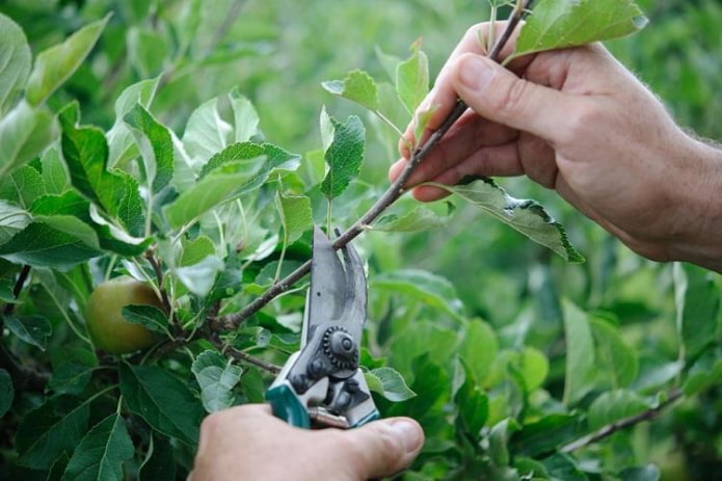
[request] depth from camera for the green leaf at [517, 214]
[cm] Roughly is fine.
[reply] 71
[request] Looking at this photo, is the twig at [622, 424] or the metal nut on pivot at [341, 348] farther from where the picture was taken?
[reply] twig
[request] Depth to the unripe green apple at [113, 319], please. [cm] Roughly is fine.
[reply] 74
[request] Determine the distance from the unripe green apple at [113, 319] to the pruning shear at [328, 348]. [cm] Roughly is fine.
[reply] 14
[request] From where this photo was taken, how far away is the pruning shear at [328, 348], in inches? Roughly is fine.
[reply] 27
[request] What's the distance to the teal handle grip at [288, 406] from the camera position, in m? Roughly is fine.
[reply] 0.67
